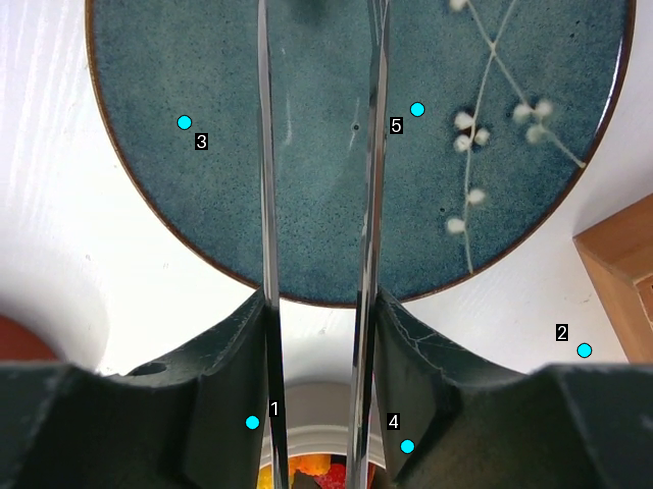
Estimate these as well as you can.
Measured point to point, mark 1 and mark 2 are 24.5 cm apart.
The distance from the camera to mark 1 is 9.3 cm.
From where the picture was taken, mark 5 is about 18.1 cm away.
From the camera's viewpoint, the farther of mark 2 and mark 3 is mark 2.
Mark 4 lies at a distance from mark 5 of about 14.8 cm.
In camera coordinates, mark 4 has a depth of 7.5 cm.
